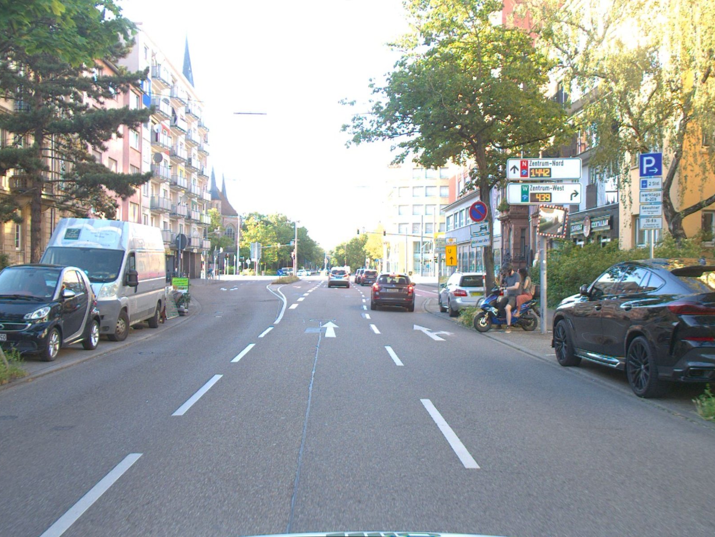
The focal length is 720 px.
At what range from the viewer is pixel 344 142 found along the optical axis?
22574 millimetres

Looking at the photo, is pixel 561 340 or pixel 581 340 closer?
pixel 581 340

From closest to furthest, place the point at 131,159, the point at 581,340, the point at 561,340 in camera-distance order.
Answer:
1. the point at 581,340
2. the point at 561,340
3. the point at 131,159

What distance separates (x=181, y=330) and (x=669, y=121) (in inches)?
563

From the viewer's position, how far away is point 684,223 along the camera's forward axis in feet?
78.7

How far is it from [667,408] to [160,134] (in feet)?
203

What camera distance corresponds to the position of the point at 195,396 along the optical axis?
863cm

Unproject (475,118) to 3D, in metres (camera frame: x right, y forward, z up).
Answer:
(2.87, 17.65, 3.49)

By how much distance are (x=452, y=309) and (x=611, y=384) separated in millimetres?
15147

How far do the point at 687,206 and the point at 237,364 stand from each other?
16164 millimetres

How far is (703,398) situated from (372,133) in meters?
15.2

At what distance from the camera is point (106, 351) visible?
13793 mm

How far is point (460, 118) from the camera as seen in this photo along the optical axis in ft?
58.2

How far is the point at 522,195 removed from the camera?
18.0 meters

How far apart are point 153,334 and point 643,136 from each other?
15.5 meters

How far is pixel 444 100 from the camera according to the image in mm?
18648

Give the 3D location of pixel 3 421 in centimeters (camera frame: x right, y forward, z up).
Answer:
(-370, 749, -152)

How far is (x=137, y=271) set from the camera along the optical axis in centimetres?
1622

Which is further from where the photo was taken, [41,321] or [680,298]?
[41,321]

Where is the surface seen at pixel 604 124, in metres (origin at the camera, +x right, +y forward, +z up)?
(7.00, 20.57, 3.89)

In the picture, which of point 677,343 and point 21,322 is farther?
point 21,322

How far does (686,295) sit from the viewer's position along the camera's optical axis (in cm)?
855

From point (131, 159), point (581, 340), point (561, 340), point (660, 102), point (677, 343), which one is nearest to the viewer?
point (677, 343)
